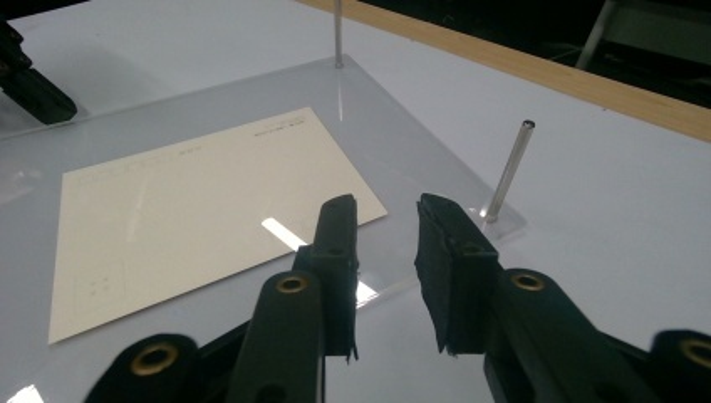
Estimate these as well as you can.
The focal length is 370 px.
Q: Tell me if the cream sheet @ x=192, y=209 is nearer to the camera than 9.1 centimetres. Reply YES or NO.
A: NO
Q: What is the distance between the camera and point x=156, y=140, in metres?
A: 0.274
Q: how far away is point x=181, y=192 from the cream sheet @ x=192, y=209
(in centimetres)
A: 1.9
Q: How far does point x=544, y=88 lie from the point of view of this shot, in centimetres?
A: 33.0
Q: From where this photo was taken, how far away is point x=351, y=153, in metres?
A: 0.266
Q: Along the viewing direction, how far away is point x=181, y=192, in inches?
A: 9.3
